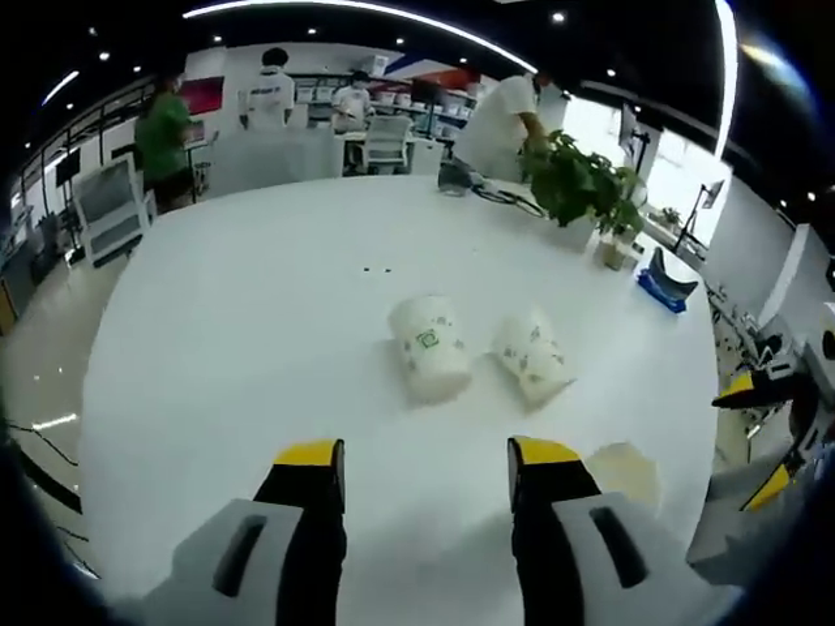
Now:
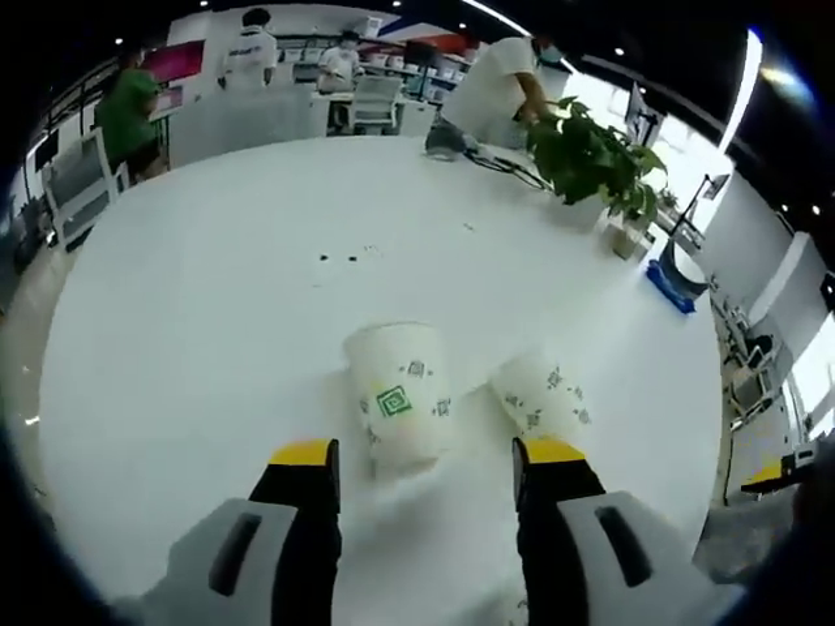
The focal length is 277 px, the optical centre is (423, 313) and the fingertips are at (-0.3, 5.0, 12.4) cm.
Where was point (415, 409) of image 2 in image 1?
[442, 344]
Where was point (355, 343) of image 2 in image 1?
[395, 313]
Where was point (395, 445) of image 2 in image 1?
[429, 368]
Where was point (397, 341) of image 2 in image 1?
[426, 307]
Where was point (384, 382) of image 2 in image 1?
[420, 329]
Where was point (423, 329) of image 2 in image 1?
[444, 301]
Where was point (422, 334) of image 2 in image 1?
[444, 303]
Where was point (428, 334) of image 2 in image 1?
[448, 304]
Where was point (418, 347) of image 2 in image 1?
[441, 310]
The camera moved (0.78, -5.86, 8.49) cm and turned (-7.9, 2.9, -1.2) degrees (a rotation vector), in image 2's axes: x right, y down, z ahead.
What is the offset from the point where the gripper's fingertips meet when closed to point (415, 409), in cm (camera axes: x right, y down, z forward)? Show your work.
Same point in image 1: (442, 344)
Lens distortion: small
Without the rotation = (442, 344) rotated by (7.9, -2.9, 1.2) degrees = (428, 306)
Shift in y = 306 − 409 = -103 px
Pixels from centre = 306 − 313 = -7 px
Depth = (focal length × move down − pixels from centre × move ahead) ÷ shift = (277 × (-5.86) − (-7) × 8.49) ÷ (-103) = (-1623.22 − (-59.43)) ÷ (-103) = -1563.79 ÷ (-103) = 15.2 cm
Right of the camera ≈ -0.5 cm
Down from the camera ≈ 5.5 cm
From the fingertips = (right, down, depth) − fingertips = (-0.5, 5.5, 15.2) − (-0.3, 5.0, 12.4) = (-0.2, 0.5, 2.8) cm
Would the fingertips close on that exact spot? no
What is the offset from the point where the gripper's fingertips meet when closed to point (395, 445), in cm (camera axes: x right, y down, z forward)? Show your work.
Same point in image 1: (429, 368)
Lens distortion: too large to triangulate
Depth by eye ≈ 14.1 cm
Right of the camera ≈ -1.6 cm
Down from the camera ≈ 7.3 cm
From the fingertips = (right, down, depth) − fingertips = (-1.6, 7.3, 14.1) − (-0.3, 5.0, 12.4) = (-1.3, 2.3, 1.7) cm
Would the fingertips close on that exact spot? no
